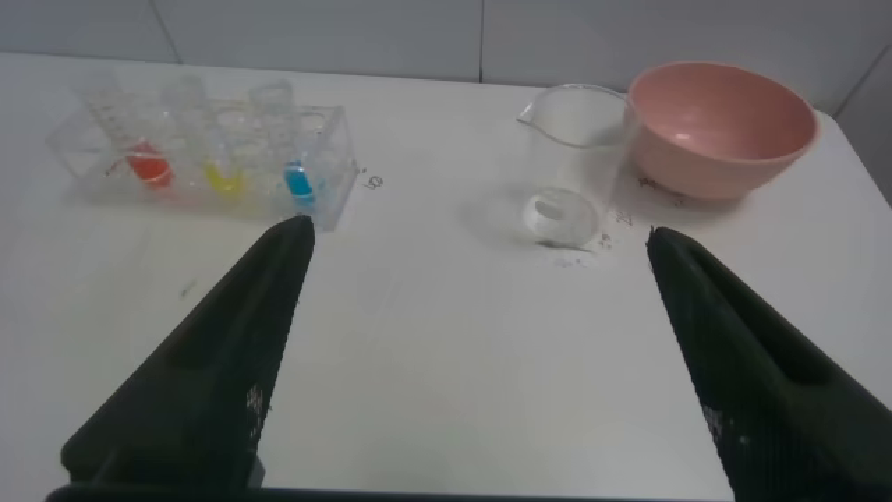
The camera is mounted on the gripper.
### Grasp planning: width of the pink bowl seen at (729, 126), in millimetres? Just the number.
141

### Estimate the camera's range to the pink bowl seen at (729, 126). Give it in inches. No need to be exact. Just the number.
17

